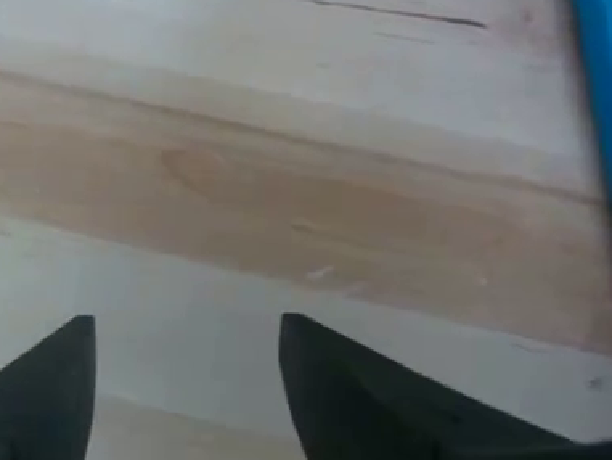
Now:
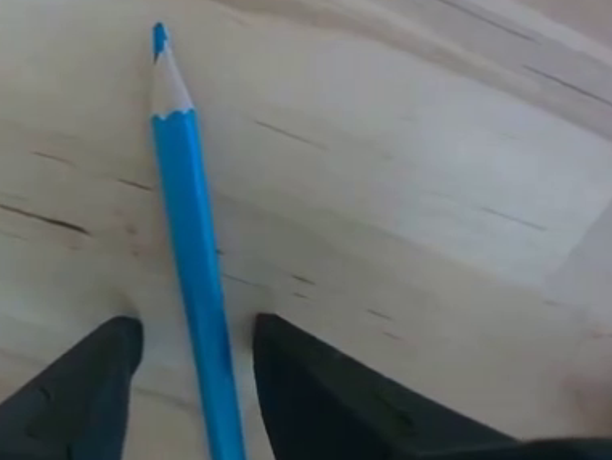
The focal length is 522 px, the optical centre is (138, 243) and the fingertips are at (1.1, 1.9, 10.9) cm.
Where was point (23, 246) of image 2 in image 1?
[431, 50]
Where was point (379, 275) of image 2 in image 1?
out of view
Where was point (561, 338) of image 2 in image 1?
out of view
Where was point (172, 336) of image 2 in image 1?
[570, 122]
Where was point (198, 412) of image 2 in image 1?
[604, 210]
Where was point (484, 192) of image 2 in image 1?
out of view
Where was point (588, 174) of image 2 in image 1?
out of view
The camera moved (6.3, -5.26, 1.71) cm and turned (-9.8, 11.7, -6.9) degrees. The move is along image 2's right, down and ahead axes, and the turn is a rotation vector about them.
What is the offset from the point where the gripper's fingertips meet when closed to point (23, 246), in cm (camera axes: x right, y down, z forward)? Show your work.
In image 1: (431, 50)
Lens distortion: small
Corrected for the turn = (431, 50) rotated by (9.8, -11.7, 6.9) degrees = (344, -4)
Shift in x = 344 - 23 = 321 px
Pixels from centre = 344 - 138 = 206 px
Depth = (focal length · move right - pixels from centre · move ahead) / shift = (522 · 6.3 - 206 · 1.71) / 321 = (3288.6 - 352.26) / 321 = 2936.34 / 321 = 9.1 cm
Right of the camera = (x - centre x) · depth / focal length = (23 - 138) · 9.1 / 522 = -2.0 cm
Down from the camera = (y - centre y) · depth / focal length = (246 - 243) · 9.1 / 522 = 0.1 cm
Offset = (right, down, depth) - fingertips = (-2.0, 0.1, 9.1) - (1.1, 1.9, 10.9) = (-3.1, -1.8, -1.8) cm
Between the fingers? no
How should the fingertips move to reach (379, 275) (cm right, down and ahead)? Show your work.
In image 1: out of view, so can't triangulate
Depth by eye ≈ 9.7 cm
Right of the camera = (x - centre x) · depth / focal length = (379 - 138) · 9.7 / 522 = 4.5 cm
Down from the camera = (y - centre y) · depth / focal length = (275 - 243) · 9.7 / 522 = 0.6 cm
Offset = (right, down, depth) - fingertips = (4.5, 0.6, 9.7) - (1.1, 1.9, 10.9) = (3.4, -1.3, -1.2) cm
Between the fingers? maybe
